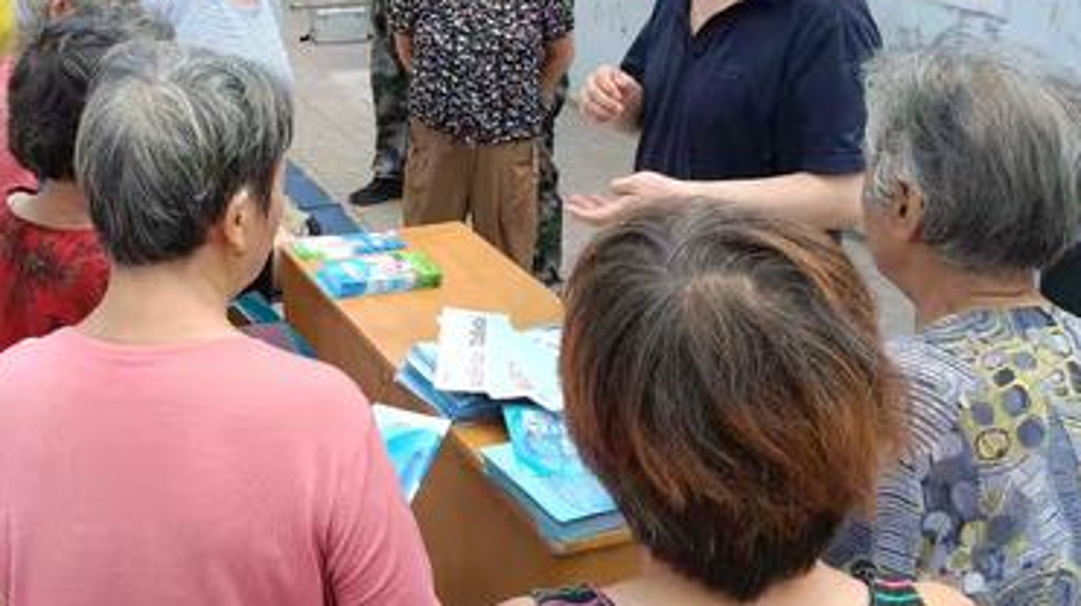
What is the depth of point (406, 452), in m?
1.843
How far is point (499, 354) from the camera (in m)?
2.121
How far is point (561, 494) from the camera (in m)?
1.775
